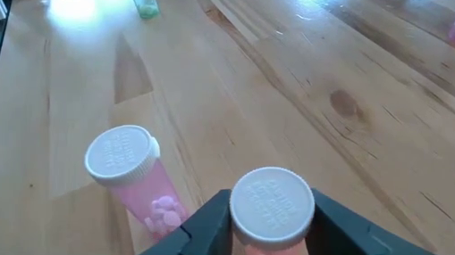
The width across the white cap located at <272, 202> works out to 2.5 cm.
